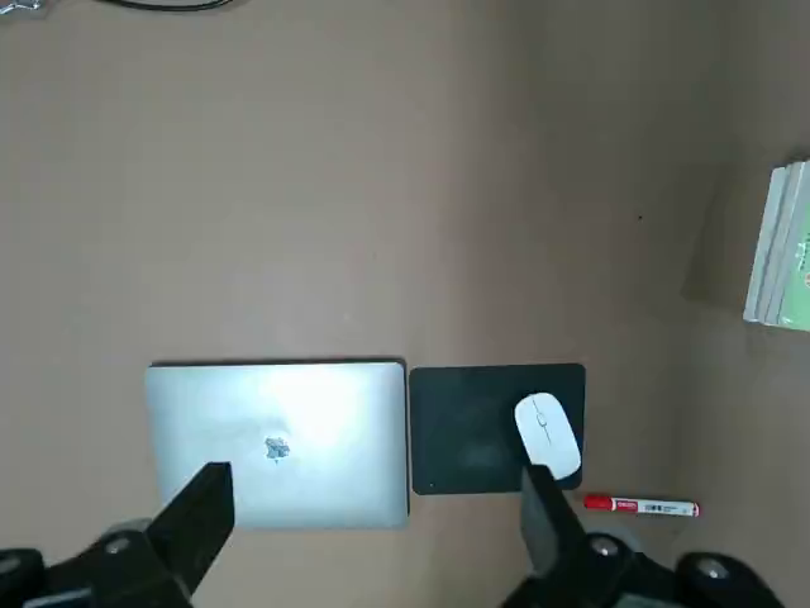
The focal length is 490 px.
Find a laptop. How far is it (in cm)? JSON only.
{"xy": [310, 436], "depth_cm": 58.7}
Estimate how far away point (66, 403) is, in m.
0.589
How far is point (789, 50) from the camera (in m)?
0.519
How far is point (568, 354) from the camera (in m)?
0.578
